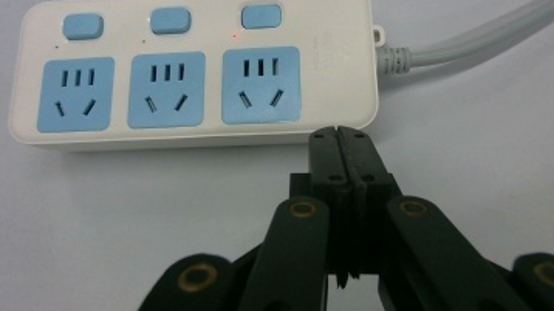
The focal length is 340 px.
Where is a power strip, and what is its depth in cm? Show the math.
Location: (222, 67)
Opposite edges: (14, 80), (374, 59)
Apparent size = √((374 − 14)² + (80 − 59)²) = 361 px
True size ≈ 16.5 cm
Depth = focal length × true size / apparent size = 340 × 16.5 / 361 = 15.5 cm
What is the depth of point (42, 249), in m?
0.167
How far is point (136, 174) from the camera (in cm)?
17.2
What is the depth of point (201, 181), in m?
0.169
